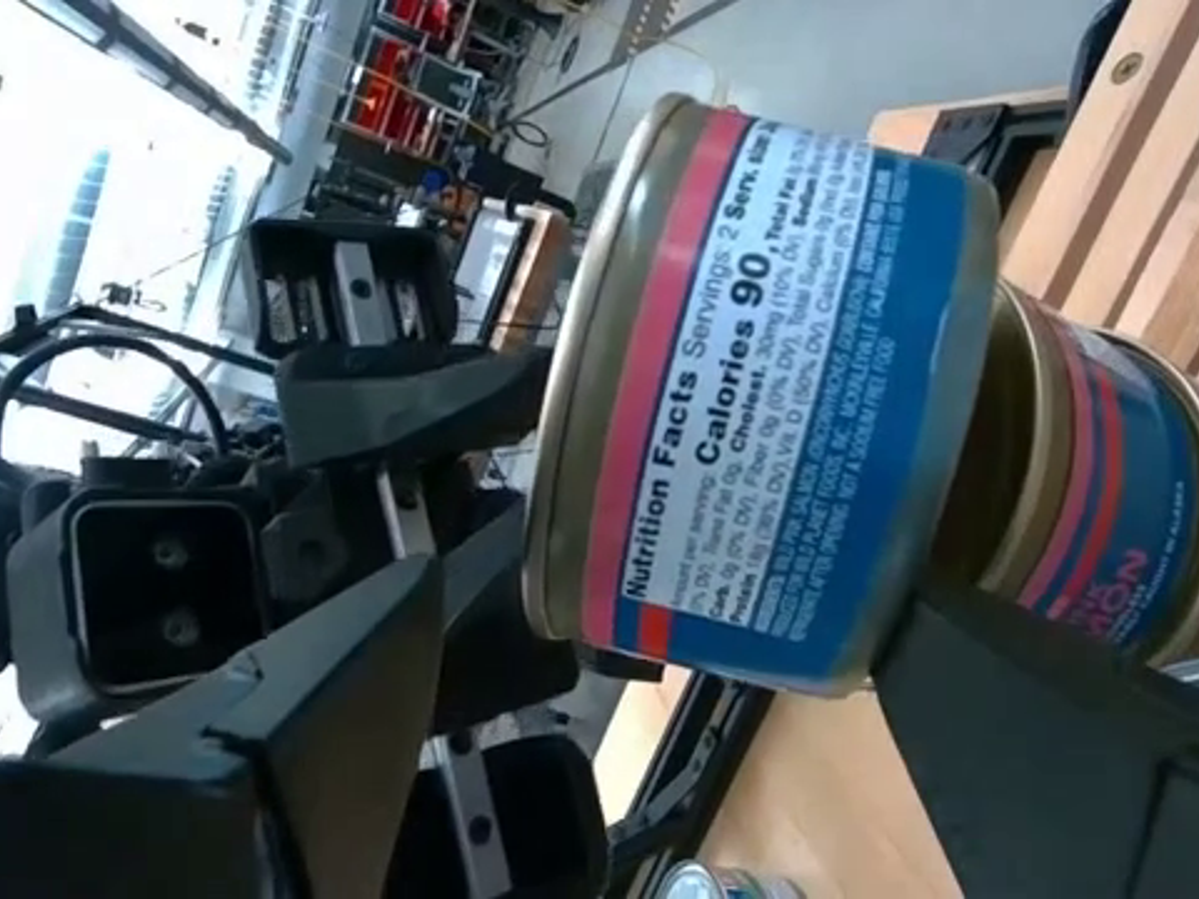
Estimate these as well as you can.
the blue-and-red labelled tin at 790,398 - width (inches) ... 1.9
the blue-and-red labelled tin at 790,398 len (inches) ... 2.8
